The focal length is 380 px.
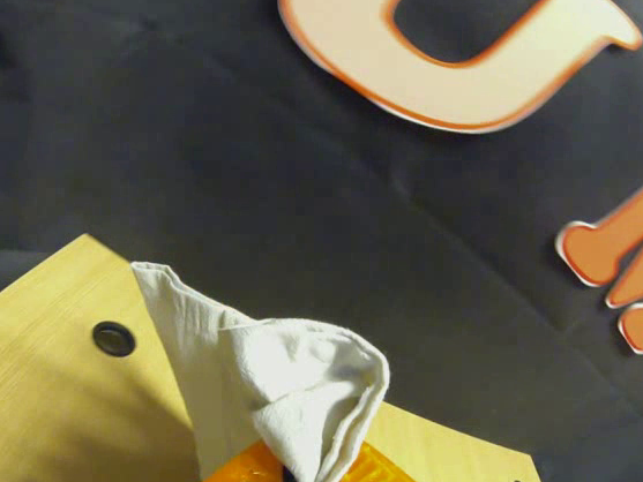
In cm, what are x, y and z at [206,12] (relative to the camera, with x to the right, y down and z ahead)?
(-10.7, -25.2, 27.7)

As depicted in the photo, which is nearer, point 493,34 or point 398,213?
point 493,34

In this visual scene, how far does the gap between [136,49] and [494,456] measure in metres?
0.960

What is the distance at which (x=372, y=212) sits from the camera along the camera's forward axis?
360 mm

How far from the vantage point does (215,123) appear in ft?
1.074

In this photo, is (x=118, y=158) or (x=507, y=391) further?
(x=507, y=391)

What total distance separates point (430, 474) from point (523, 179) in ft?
1.868

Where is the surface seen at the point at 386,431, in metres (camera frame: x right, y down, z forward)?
(0.110, 0.357, 0.530)

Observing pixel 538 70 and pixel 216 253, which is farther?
pixel 216 253

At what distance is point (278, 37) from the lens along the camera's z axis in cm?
29.4

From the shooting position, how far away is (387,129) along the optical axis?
324mm

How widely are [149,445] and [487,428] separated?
0.543m

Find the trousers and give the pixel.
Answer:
[279,389]

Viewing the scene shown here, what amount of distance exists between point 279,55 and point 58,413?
46.6 cm

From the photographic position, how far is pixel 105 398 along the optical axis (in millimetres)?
338

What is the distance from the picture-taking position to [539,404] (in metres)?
0.489

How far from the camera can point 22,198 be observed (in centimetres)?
36.3

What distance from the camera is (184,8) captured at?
27.3cm
